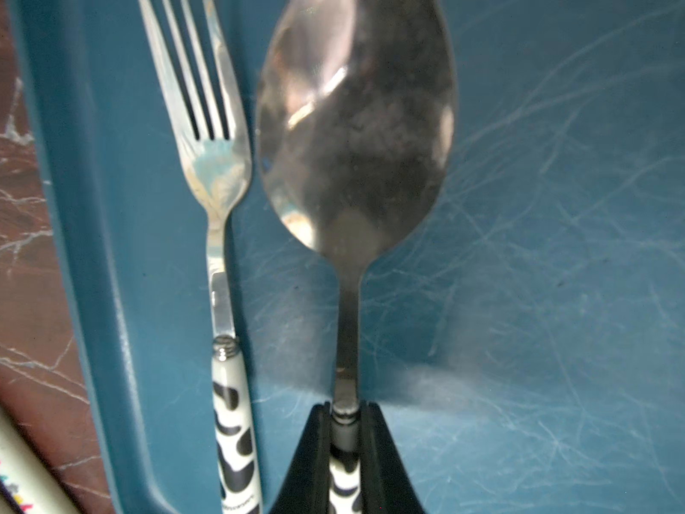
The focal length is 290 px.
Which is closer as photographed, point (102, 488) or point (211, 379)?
point (211, 379)

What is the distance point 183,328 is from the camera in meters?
0.109

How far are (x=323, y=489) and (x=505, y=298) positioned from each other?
70 mm

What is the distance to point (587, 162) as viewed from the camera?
76 millimetres

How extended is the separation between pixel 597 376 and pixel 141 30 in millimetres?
171

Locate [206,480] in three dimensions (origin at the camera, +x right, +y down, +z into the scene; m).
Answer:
(-0.061, 0.093, 0.130)

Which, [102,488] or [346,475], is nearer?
[346,475]

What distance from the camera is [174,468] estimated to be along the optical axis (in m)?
0.131

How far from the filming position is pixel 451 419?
0.103 meters

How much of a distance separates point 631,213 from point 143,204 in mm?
148

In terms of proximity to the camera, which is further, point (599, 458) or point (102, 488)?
point (102, 488)

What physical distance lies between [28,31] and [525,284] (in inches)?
6.19

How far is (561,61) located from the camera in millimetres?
71

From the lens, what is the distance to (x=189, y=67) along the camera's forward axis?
78mm

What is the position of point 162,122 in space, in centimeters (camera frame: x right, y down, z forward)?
(-5.6, -3.9, 8.9)

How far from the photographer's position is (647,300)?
84 mm

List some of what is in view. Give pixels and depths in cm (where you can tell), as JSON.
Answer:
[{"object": "cow-patterned spoon", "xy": [355, 133]}, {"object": "matching fork", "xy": [212, 169], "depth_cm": 8.8}, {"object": "blue tray", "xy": [564, 267], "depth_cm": 8.4}]

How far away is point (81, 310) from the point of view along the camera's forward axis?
10.2 centimetres
